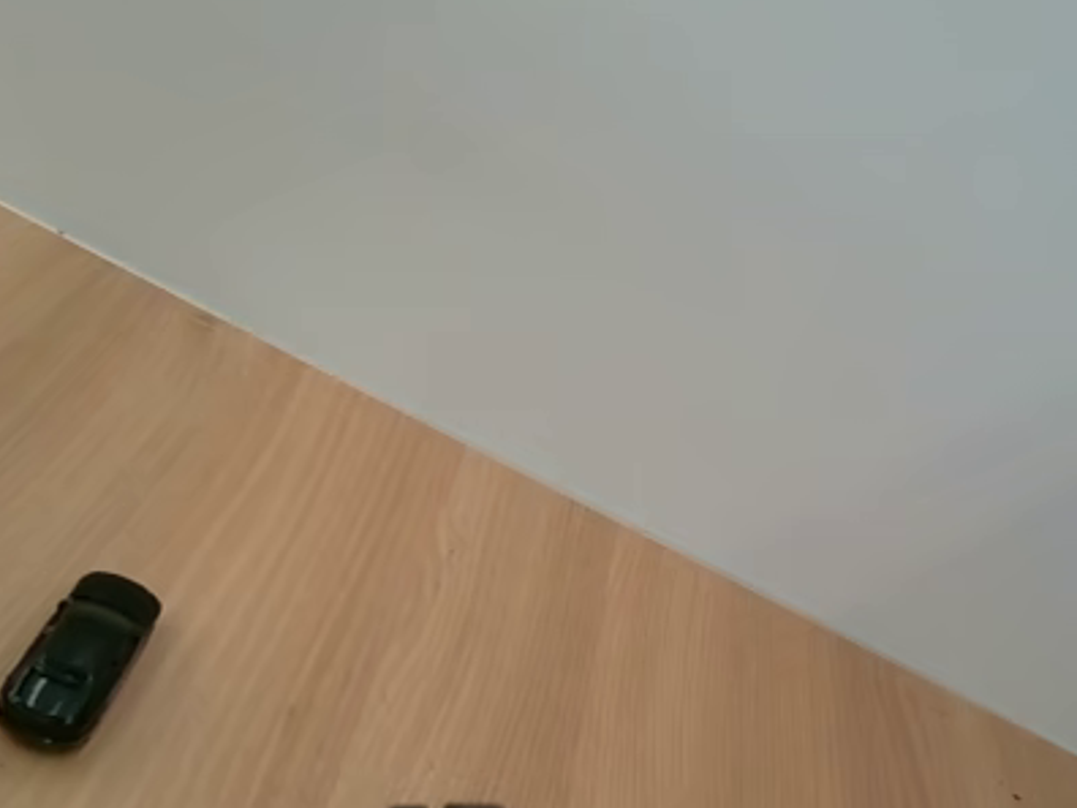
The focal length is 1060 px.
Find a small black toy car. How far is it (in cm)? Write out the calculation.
Location: (58, 686)
Edge pixels: (37, 636), (117, 683)
Apparent size = sqrt((117 - 37)**2 + (683 - 636)**2) = 93 px
Real size ~ 2.7 cm
Distance = focal length * real size / apparent size = 1060 * 2.7 / 93 = 30.8 cm
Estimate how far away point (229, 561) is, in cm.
39.1
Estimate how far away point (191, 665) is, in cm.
35.3
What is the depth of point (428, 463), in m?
0.482
